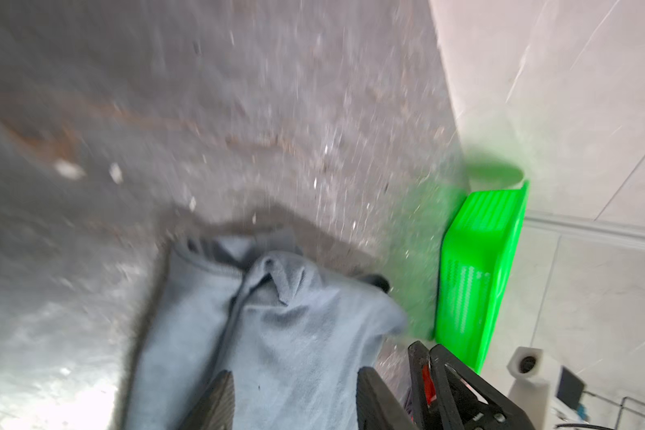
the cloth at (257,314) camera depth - 0.15 meters
